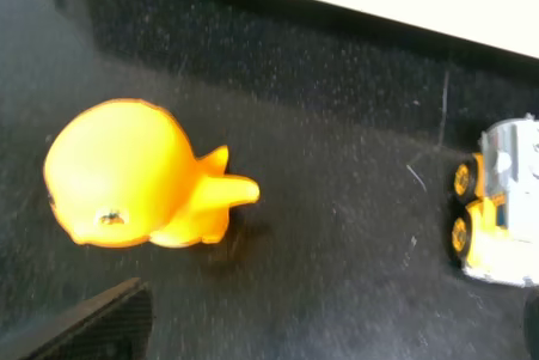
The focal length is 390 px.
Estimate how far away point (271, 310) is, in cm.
27.3
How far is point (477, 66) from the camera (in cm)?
34.6
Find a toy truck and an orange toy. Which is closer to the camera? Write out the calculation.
Toy truck: at (512, 230), depth: about 22.9 cm
Orange toy: at (135, 193), depth: about 17.1 cm
Depths: 17.1 < 22.9
Answer: orange toy
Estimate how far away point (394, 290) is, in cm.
27.9
